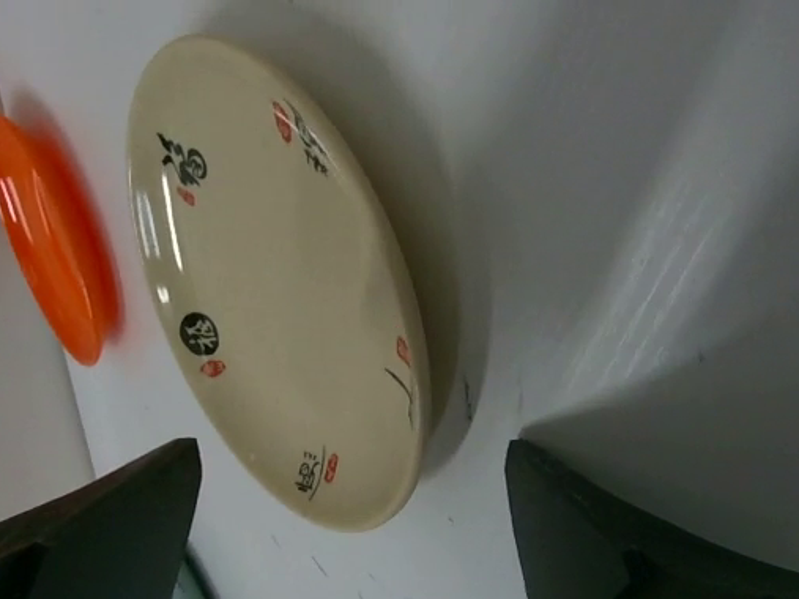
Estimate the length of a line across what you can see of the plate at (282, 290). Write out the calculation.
Actual size ≈ 14.3 cm
Opposite edges: (181, 38), (376, 525)
Apparent size = √((376 - 181)² + (525 - 38)²) = 525 px
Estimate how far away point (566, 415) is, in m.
0.130
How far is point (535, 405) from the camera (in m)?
0.136
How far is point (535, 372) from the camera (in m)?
0.132
